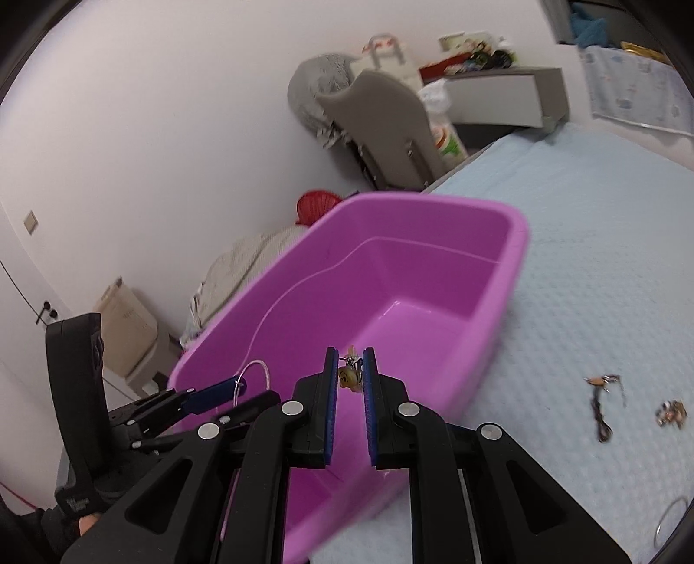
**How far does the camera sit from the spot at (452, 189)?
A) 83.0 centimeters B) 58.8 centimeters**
B) 58.8 centimeters

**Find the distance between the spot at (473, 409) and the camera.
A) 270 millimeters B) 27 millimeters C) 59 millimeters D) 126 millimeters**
A) 270 millimeters

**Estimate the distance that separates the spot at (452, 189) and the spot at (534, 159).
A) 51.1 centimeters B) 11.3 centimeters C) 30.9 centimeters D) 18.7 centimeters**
C) 30.9 centimeters

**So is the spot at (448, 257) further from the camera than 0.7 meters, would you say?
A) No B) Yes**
A) No

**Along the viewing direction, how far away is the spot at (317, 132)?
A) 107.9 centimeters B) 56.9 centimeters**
A) 107.9 centimeters

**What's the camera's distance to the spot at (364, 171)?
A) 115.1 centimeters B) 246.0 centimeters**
A) 115.1 centimeters

